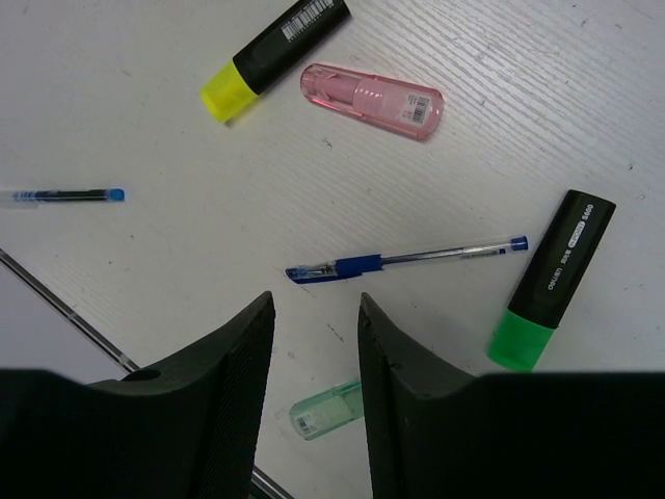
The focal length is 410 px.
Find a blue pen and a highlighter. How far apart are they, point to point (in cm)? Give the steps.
Blue pen: pixel (340, 269), depth: about 26.0 cm
Highlighter: pixel (275, 51), depth: about 23.8 cm
Gap across the image: about 13.5 cm
Depth gap = 26.0 - 23.8 = 2.2 cm
Straight-line distance = sqrt(gap across the image^2 + depth gap^2) = sqrt(13.5^2 + 2.2^2) = 13.7 cm
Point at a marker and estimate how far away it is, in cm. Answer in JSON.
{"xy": [98, 194], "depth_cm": 31.5}
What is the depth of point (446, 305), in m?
0.251
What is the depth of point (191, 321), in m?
0.318
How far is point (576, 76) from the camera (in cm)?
20.4
